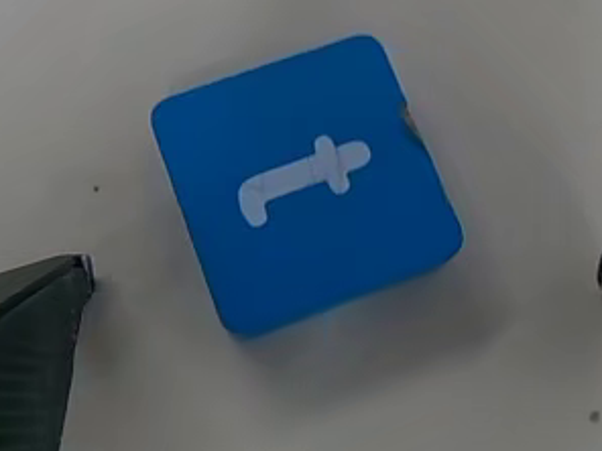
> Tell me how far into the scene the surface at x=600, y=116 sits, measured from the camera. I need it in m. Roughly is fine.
Maybe 0.11 m.
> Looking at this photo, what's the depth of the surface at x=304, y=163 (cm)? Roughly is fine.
10 cm.
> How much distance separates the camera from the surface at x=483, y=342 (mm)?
I'd estimate 103 mm.
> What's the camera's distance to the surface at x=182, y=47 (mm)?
The depth is 115 mm.
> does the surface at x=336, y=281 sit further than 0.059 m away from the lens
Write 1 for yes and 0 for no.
1
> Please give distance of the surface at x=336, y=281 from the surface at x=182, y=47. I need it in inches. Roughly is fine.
About 2 in.
